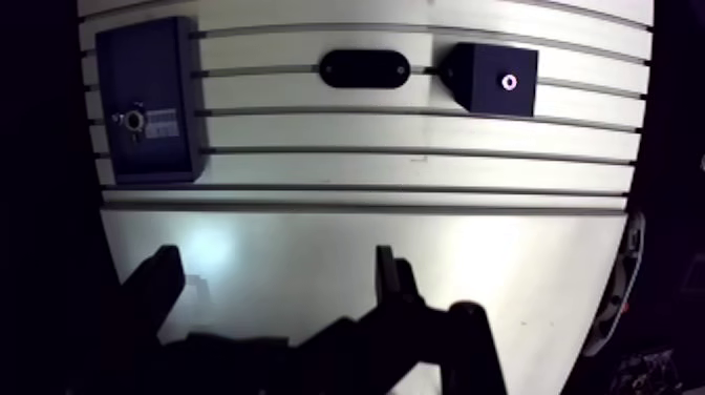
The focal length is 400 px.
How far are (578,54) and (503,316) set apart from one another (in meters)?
0.40

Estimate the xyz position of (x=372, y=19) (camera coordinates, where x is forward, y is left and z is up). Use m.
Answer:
(0.427, -0.028, 0.217)

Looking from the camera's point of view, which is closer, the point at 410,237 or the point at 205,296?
the point at 410,237

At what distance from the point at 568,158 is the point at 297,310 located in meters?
0.45

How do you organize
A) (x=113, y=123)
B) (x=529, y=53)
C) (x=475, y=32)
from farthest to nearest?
(x=113, y=123)
(x=475, y=32)
(x=529, y=53)

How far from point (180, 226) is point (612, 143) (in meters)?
0.62

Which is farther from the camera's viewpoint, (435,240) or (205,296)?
(205,296)

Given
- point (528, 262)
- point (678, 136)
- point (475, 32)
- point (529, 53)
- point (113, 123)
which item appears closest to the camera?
point (529, 53)

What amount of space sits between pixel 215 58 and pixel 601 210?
1.884 feet

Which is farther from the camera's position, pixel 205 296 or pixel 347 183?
pixel 205 296

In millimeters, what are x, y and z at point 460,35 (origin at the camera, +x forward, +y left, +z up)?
(435, -133, 206)

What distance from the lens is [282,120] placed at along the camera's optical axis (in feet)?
1.57

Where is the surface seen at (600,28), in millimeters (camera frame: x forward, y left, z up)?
(410, -329, 234)

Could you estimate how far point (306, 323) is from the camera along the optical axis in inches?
23.23

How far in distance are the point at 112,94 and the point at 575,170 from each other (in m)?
0.64

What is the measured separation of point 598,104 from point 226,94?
488mm

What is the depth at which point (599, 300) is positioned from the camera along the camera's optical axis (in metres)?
0.57

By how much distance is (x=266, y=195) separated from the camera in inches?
20.46

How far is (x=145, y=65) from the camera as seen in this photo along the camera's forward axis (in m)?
0.44

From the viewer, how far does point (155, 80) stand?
1.485 feet

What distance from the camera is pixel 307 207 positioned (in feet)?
1.71

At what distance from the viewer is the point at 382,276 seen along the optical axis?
0.14 meters

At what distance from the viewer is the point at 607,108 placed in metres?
0.45
